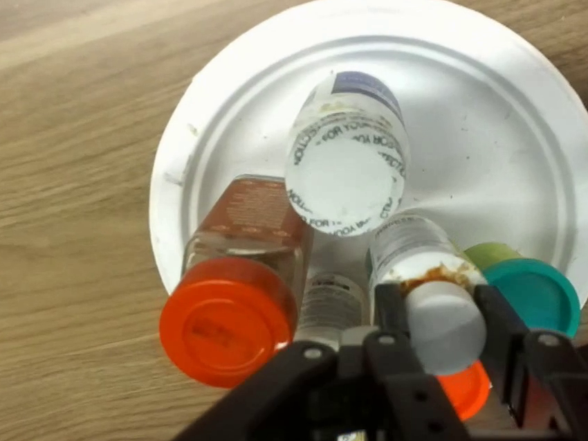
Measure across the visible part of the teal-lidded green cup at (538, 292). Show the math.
True span ≈ 5.5 cm
Edge pixels: (494, 242), (575, 333)
Span in the image = sqrt((575 - 494)^2 + (333 - 242)^2) = 122 px
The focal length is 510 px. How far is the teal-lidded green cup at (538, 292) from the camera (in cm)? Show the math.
Distance from the camera = focal length * true span / span in the image = 510 * 5.5 / 122 = 23.0 cm
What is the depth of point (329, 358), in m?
0.119
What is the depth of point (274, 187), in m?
0.234
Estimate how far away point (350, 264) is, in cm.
27.0
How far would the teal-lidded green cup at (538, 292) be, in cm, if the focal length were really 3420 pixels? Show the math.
Distance from the camera = focal length * true span / span in the image = 3420 * 5.5 / 122 = 154.2 cm
